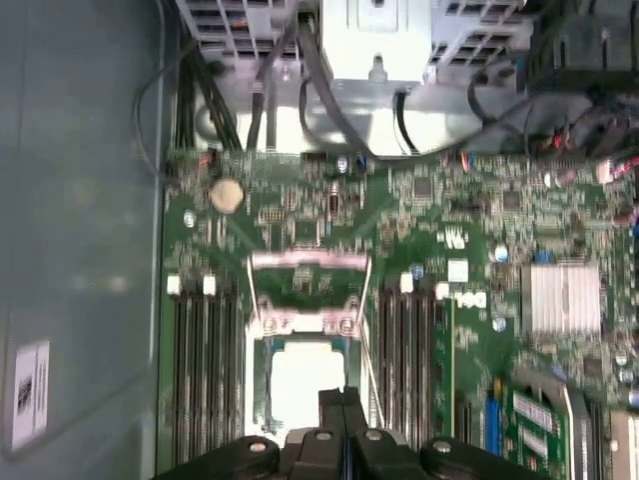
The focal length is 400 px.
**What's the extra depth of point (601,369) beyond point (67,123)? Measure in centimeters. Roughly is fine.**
10 centimeters

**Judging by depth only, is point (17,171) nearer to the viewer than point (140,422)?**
yes

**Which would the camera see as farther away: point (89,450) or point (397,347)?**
point (397,347)

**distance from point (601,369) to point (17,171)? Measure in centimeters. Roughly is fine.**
32 centimeters

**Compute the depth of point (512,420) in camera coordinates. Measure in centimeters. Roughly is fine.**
22 centimeters

